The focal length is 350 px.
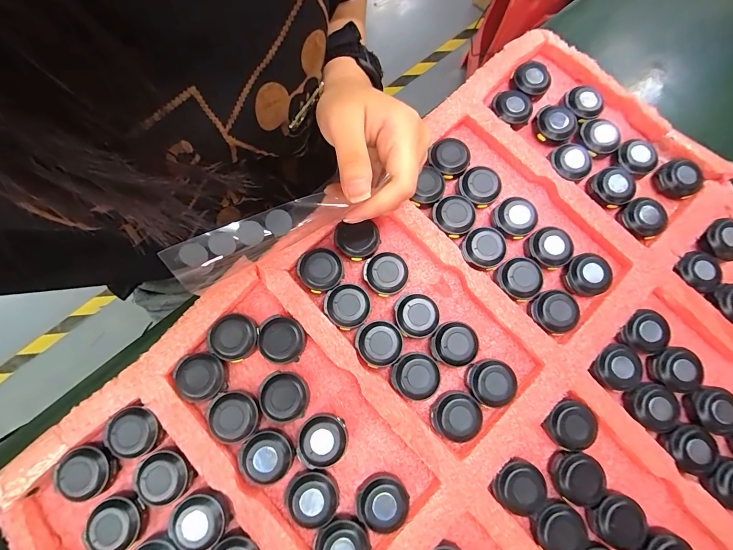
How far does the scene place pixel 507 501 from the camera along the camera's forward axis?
204mm

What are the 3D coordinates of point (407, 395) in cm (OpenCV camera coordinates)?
(2.6, 7.5, 21.5)

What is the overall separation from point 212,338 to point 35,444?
0.364 ft

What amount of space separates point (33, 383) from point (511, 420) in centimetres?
123.9

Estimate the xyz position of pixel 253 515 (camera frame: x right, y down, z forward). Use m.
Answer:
(-0.064, 0.135, 0.195)

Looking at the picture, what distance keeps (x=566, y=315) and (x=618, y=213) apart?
9.2 cm

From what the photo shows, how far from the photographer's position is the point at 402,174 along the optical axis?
0.614ft

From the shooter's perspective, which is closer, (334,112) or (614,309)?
(334,112)

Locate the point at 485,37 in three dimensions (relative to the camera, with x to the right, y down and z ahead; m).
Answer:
(0.370, -0.740, 1.082)

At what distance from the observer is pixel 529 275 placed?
0.763 feet

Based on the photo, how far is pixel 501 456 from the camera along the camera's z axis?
8.21 inches

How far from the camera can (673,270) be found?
24.0 centimetres

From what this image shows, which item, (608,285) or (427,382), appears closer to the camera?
(427,382)

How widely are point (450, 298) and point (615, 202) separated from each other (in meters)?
0.142

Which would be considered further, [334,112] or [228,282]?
[228,282]

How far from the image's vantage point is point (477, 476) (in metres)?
0.206

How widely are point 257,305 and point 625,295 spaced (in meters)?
0.249

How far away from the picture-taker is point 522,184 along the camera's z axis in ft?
0.863

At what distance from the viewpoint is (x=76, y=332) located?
96.7 cm

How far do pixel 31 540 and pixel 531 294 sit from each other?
32.5 centimetres

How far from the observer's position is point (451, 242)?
240 mm
